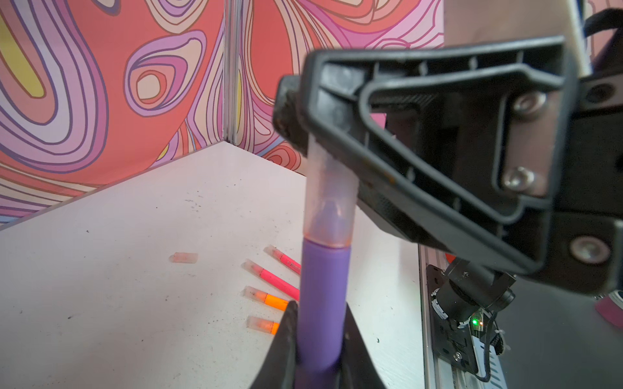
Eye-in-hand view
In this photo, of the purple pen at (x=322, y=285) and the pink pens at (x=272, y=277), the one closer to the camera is the purple pen.
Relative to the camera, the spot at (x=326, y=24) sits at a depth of 22.9 in.
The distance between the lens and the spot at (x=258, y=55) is 27.0 in.
